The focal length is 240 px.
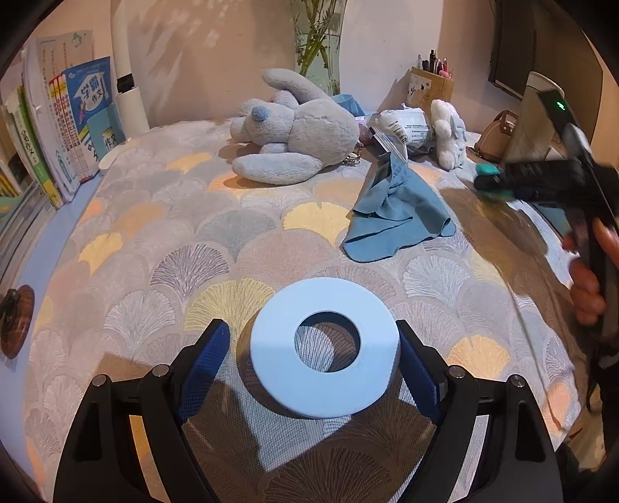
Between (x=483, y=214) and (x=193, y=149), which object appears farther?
(x=193, y=149)

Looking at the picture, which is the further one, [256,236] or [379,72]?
[379,72]

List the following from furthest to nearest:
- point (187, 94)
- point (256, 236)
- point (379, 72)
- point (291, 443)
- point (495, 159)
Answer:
point (379, 72)
point (187, 94)
point (495, 159)
point (256, 236)
point (291, 443)

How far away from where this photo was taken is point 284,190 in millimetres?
193

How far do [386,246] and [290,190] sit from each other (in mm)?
92

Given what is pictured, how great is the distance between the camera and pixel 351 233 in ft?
0.511

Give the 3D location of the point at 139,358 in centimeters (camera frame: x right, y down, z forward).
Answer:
(-9.1, 5.4, 9.7)

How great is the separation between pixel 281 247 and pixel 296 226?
0.022 m

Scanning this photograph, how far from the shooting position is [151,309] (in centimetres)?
11.7

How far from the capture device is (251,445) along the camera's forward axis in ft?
0.256

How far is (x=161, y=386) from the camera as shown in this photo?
2.36 inches

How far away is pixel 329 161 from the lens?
0.670 feet

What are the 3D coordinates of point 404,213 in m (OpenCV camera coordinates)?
(0.077, -0.035, 0.173)

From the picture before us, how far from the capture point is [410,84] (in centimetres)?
34.6

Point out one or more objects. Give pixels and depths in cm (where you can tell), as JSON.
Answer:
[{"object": "white printed packet", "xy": [402, 124], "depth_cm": 20.5}, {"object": "crumpled blue cloth", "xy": [395, 217], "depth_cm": 17.0}, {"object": "fan-patterned tablecloth", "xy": [155, 240], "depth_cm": 15.3}, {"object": "pale blue foam ring", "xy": [325, 348]}, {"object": "large grey-blue plush rabbit", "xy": [298, 132], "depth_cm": 19.1}]

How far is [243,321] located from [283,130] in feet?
0.551

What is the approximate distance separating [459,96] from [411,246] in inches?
21.19

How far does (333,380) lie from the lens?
0.273ft
